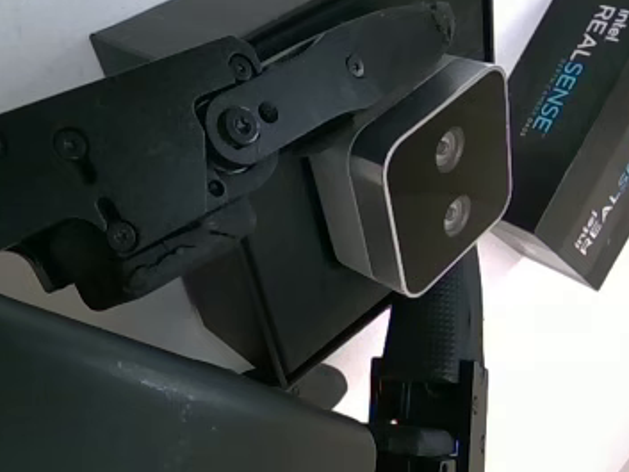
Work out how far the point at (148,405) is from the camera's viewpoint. Seen from the camera, the point at (148,405) lies at a depth of 7.1 centimeters.
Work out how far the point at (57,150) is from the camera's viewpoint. Seen from the camera, the point at (57,150) lies at a depth of 8.2 centimeters.
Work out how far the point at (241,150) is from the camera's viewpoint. Seen from the camera, the point at (241,150) lies at a depth of 9.6 centimeters.
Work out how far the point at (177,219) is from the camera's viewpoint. Seen from the camera, the point at (177,219) lies at a depth of 9.1 centimeters.
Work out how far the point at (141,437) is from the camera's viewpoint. Seen from the camera, the point at (141,437) lies at a depth of 7.0 centimeters.
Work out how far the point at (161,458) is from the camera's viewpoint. Seen from the camera, the point at (161,458) lies at a depth of 7.2 centimeters.
